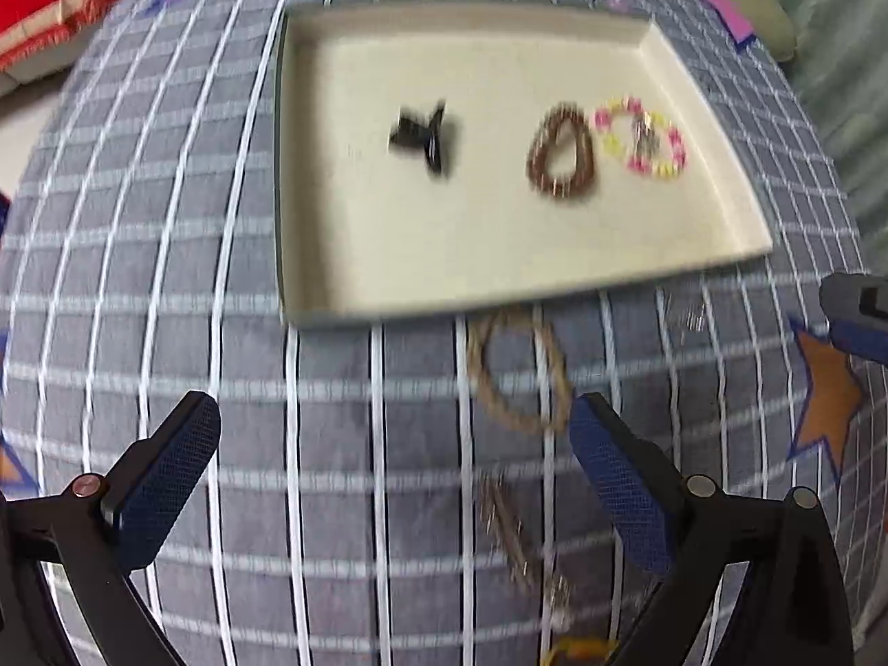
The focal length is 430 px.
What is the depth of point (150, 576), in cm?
14.8
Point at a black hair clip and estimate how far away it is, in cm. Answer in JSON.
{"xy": [410, 133], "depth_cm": 22.3}
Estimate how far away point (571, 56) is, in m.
0.27
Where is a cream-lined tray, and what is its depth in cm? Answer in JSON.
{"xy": [375, 239], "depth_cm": 21.1}
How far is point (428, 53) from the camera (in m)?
0.26
